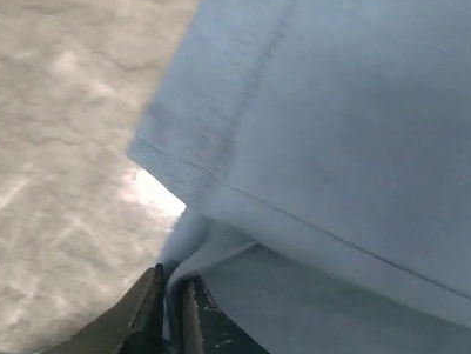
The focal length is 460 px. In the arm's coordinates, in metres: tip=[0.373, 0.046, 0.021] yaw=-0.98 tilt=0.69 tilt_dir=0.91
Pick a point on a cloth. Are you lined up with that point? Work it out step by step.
Cloth: at (355, 119)
Spot straight below the gripper: (172, 279)
Gap right in the picture ≈ 0.051 m
Gap up in the picture ≈ 0.051 m
Picture right, in the arm's axes = (cos(yaw), sin(yaw)) = (cos(-0.98), sin(-0.98)) = (0.557, -0.830)
Picture up, in the arm's axes = (-sin(yaw), cos(yaw)) = (0.830, 0.557)
Move = gap right · picture right + gap up · picture up = 0.051 · (0.557, -0.830) + 0.051 · (0.830, 0.557) = (0.071, -0.014) m
New position = tip + move = (0.373, 0.046) + (0.071, -0.014) = (0.444, 0.032) m
Distance to move = √(0.071² + (-0.014)²) = 0.072 m
Lined up (within 0.02 m)? 0.072 ≥ 0.02, so no
